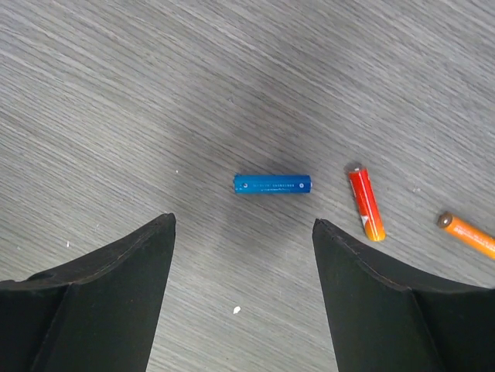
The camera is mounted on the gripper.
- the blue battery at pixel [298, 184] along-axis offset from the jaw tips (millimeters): 26
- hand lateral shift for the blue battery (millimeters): right by 30
